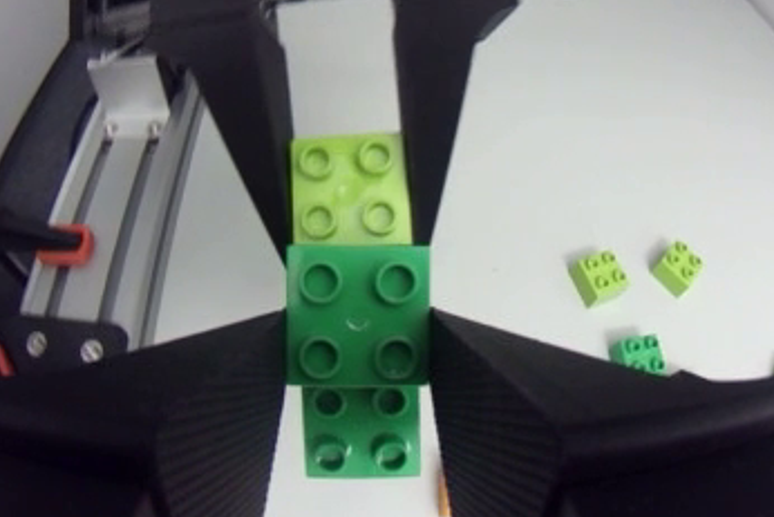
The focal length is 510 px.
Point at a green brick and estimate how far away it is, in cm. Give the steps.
Location: (347, 168)
Edges: (291, 193), (405, 188)
Size in pixels = √((405 - 291)² + (193 - 188)²) = 114 px
Real size ≈ 3.0 cm
Depth = focal length · real size / size in pixels = 510 · 3.0 / 114 = 13.4 cm
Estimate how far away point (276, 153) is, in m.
0.13
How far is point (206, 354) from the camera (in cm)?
6.7
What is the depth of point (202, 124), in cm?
42.9
